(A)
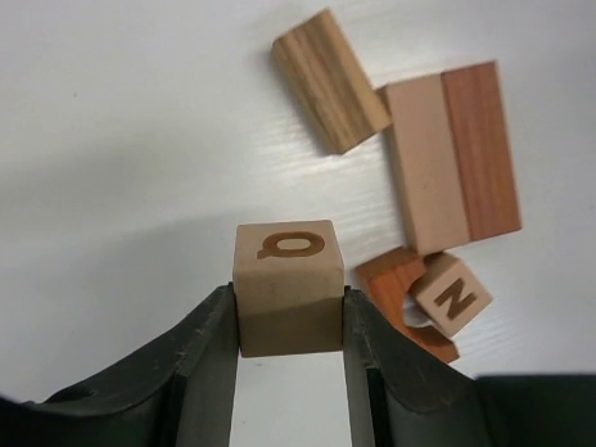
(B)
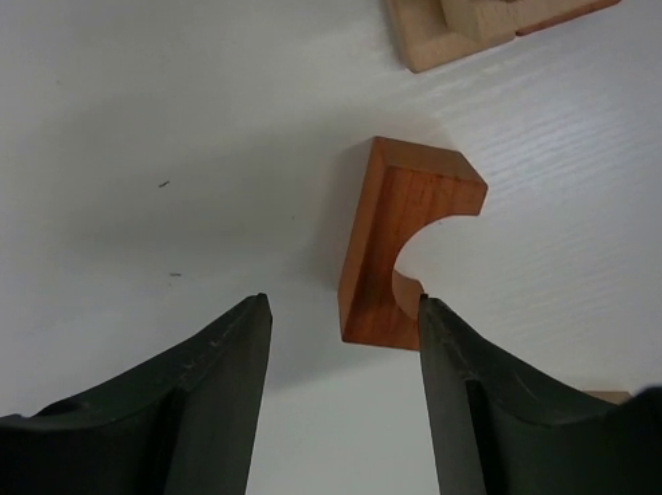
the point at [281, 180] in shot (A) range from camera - 26cm.
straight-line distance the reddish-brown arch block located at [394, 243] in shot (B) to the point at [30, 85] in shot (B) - 11cm.
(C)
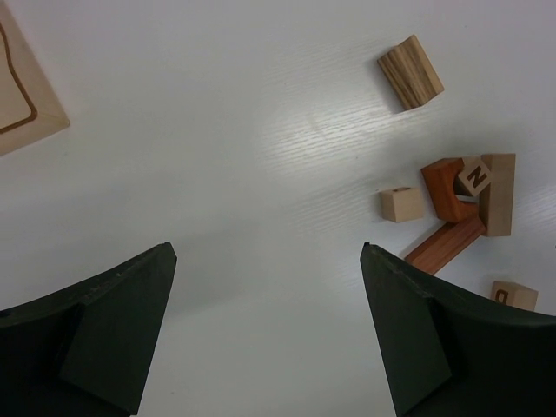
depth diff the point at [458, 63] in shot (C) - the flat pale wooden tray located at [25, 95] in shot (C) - 11cm.
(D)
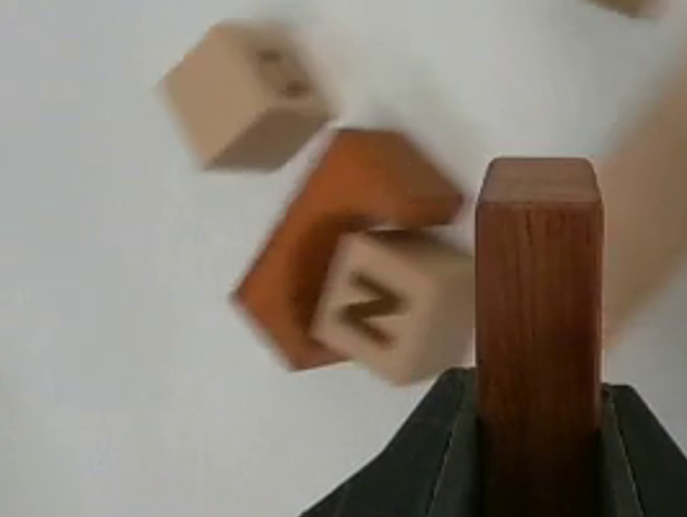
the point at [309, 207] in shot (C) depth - 35cm.
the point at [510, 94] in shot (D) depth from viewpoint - 26cm.
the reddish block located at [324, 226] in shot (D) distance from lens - 27cm.
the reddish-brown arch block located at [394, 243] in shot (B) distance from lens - 15cm.
